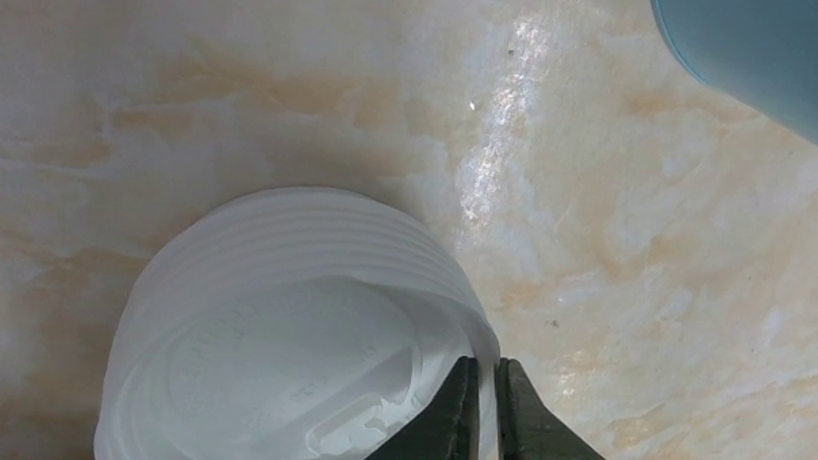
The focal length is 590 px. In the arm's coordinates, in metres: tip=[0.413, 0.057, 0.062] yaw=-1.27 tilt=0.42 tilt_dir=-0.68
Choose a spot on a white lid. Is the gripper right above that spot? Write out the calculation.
White lid: at (271, 353)
Going straight down, the gripper lands at: (475, 350)
Offset right in the image ≈ -0.052 m
Offset up in the image ≈ 0.001 m
Image right, in the arm's axes = (cos(yaw), sin(yaw)) = (cos(-1.27), sin(-1.27)) = (0.296, -0.955)
Image up, in the arm's axes = (-sin(yaw), cos(yaw)) = (0.955, 0.296)
Move = offset right * image right + offset up * image up = -0.052 * (0.296, -0.955) + 0.001 * (0.955, 0.296) = (-0.014, 0.050) m
New position = tip + move = (0.413, 0.057) + (-0.014, 0.050) = (0.399, 0.107) m
Length of the move = sqrt((-0.014)^2 + 0.050^2) = 0.052 m
Lined up (within 0.02 m)? 0.052 >= 0.02, so no
